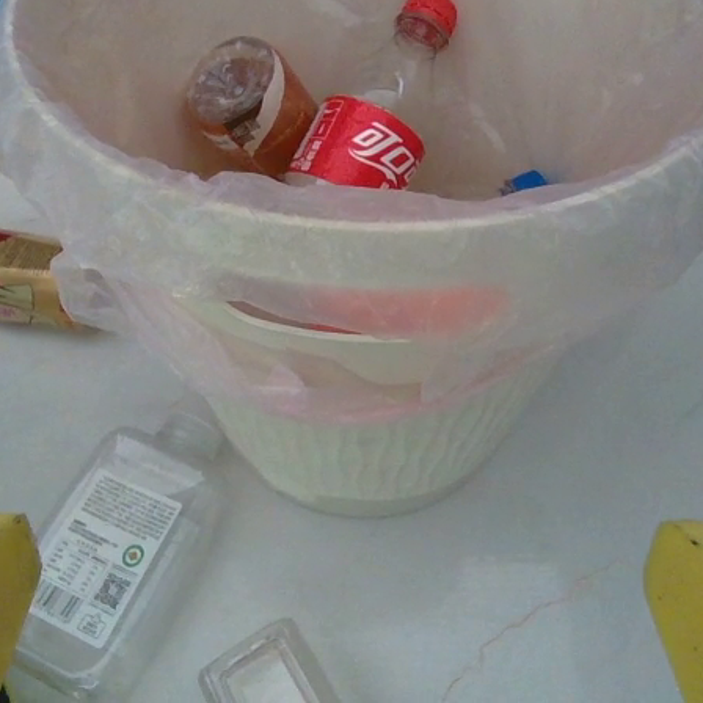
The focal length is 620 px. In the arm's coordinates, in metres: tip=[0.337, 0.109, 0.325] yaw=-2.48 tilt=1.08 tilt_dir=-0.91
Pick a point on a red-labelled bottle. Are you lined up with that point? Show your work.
Red-labelled bottle: at (360, 142)
Spot straight below the gripper: (343, 699)
Offset right in the picture: about 0.010 m
Offset up in the picture: about 0.221 m
Picture right, in the arm's axes = (cos(yaw), sin(yaw)) = (cos(-2.48), sin(-2.48)) = (-0.789, -0.614)
Picture up, in the arm's axes = (-sin(yaw), cos(yaw)) = (0.614, -0.789)
Move = offset right * picture right + offset up * picture up = 0.010 * (-0.789, -0.614) + 0.221 * (0.614, -0.789) = (0.128, -0.181) m
Target = tip + move = (0.337, 0.109) + (0.128, -0.181) = (0.465, -0.072) m
Distance to move = sqrt(0.128^2 + (-0.181)^2) = 0.222 m
Lined up (within 0.02 m)? 0.222 >= 0.02, so no
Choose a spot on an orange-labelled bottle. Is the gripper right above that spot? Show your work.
Orange-labelled bottle: at (245, 94)
Spot straight below the gripper: (343, 699)
Offset right in the picture: about -0.049 m
Offset up in the picture: about 0.253 m
Picture right, in the arm's axes = (cos(yaw), sin(yaw)) = (cos(-2.48), sin(-2.48)) = (-0.789, -0.614)
Picture up, in the arm's axes = (-sin(yaw), cos(yaw)) = (0.614, -0.789)
Move = offset right * picture right + offset up * picture up = -0.049 * (-0.789, -0.614) + 0.253 * (0.614, -0.789) = (0.194, -0.170) m
Target = tip + move = (0.337, 0.109) + (0.194, -0.170) = (0.531, -0.061) m
Distance to move = sqrt(0.194^2 + (-0.170)^2) = 0.258 m
Lined up (within 0.02 m)? 0.258 >= 0.02, so no
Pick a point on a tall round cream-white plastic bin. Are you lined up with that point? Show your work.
Tall round cream-white plastic bin: at (383, 438)
Spot straight below the gripper: (343, 699)
Offset right in the picture: about 0.019 m
Offset up in the picture: about 0.091 m
Picture right, in the arm's axes = (cos(yaw), sin(yaw)) = (cos(-2.48), sin(-2.48)) = (-0.789, -0.614)
Picture up, in the arm's axes = (-sin(yaw), cos(yaw)) = (0.614, -0.789)
Move = offset right * picture right + offset up * picture up = 0.019 * (-0.789, -0.614) + 0.091 * (0.614, -0.789) = (0.041, -0.083) m
Target = tip + move = (0.337, 0.109) + (0.041, -0.083) = (0.378, 0.026) m
Distance to move = sqrt(0.041^2 + (-0.083)^2) = 0.093 m
Lined up (within 0.02 m)? 0.093 >= 0.02, so no
